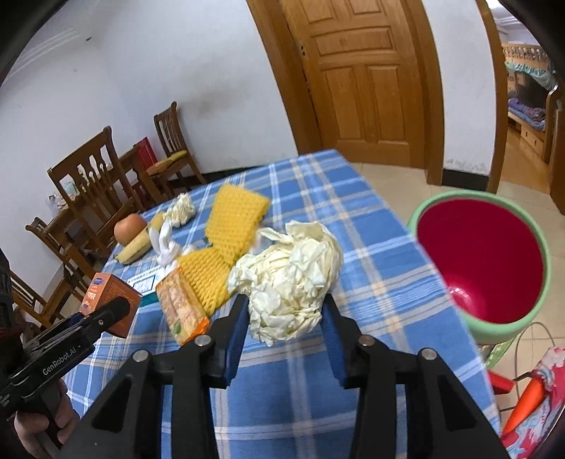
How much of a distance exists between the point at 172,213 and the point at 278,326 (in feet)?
1.110

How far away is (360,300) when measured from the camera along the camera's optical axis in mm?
178

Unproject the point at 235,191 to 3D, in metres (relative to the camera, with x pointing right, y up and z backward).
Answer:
(-0.057, 0.064, -0.248)

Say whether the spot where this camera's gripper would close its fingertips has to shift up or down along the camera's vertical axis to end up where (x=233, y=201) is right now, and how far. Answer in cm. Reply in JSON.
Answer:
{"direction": "up", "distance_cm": 8.8}

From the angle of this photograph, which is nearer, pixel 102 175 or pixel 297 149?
pixel 102 175

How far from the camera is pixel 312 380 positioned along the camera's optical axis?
5.50 inches

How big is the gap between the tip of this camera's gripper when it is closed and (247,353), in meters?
0.077

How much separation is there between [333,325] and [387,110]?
1.514 meters

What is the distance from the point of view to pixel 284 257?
4.23 inches

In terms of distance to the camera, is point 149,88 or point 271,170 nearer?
point 271,170

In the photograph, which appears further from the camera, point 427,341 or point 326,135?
point 326,135

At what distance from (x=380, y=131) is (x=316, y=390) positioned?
1.553 m

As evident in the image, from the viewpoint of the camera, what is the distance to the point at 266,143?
147.1cm

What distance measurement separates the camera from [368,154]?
139.6cm

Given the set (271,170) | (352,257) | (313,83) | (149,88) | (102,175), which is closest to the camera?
(352,257)

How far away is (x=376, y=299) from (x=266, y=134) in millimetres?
1508

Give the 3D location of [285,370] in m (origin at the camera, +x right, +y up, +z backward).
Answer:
(0.002, -0.099, -0.151)

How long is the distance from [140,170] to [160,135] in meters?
0.794

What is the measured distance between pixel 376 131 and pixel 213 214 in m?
1.439

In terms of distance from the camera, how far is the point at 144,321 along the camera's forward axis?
226mm

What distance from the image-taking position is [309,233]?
11.3cm

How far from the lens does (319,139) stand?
1469 millimetres

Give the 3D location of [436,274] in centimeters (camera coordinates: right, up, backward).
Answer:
(14.7, -2.8, -16.8)

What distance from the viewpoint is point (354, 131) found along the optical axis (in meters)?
1.330

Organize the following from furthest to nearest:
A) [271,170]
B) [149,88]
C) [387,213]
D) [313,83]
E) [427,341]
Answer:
[149,88] → [313,83] → [271,170] → [387,213] → [427,341]

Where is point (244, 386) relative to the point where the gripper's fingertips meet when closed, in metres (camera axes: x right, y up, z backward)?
(-0.032, -0.078, -0.018)

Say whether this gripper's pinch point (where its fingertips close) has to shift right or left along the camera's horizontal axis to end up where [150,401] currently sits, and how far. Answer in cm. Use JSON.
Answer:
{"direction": "left", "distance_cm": 4.5}
